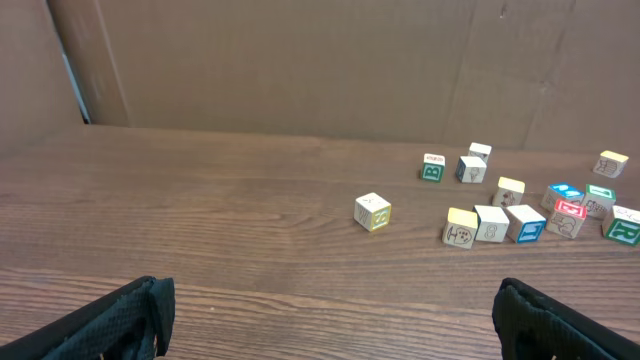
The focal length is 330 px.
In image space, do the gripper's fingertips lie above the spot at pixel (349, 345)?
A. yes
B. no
A. yes

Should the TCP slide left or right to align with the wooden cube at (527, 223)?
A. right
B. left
A. right

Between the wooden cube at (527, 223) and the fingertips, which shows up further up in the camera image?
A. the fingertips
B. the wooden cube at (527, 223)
B. the wooden cube at (527, 223)

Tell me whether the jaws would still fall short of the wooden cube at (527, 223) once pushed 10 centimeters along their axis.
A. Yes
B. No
A. Yes

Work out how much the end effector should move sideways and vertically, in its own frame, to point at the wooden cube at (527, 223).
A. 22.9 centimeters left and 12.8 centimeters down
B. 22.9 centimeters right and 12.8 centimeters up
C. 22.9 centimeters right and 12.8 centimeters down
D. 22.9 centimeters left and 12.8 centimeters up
C. 22.9 centimeters right and 12.8 centimeters down

